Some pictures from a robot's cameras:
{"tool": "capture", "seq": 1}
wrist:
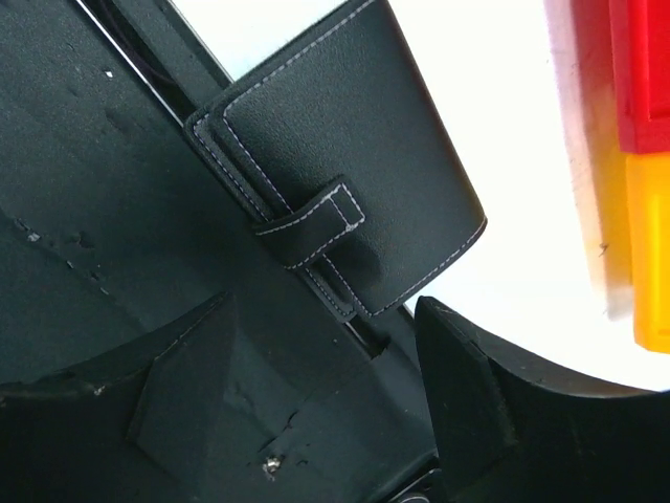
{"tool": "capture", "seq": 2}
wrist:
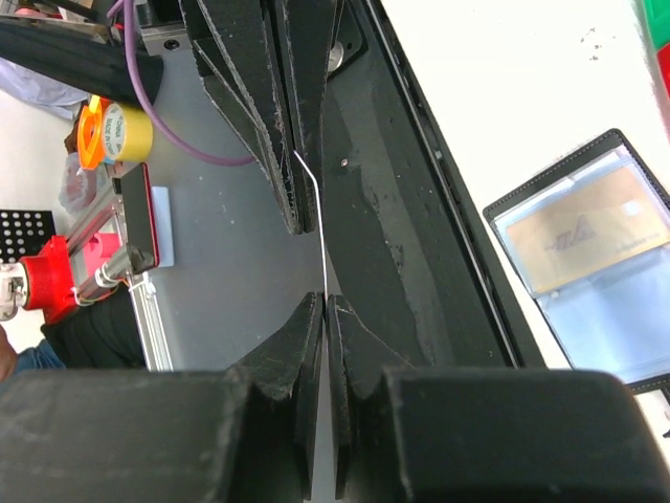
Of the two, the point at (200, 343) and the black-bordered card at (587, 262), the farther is the point at (200, 343).
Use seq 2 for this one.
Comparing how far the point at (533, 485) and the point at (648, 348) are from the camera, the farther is the point at (648, 348).
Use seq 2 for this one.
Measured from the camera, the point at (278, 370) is 0.079 m away.
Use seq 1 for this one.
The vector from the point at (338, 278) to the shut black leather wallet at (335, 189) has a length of 0.037 m.
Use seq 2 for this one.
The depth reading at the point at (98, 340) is 0.853 m.
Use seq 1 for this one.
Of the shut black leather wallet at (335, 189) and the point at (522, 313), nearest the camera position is the shut black leather wallet at (335, 189).
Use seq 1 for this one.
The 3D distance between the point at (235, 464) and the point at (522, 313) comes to 0.174 m.
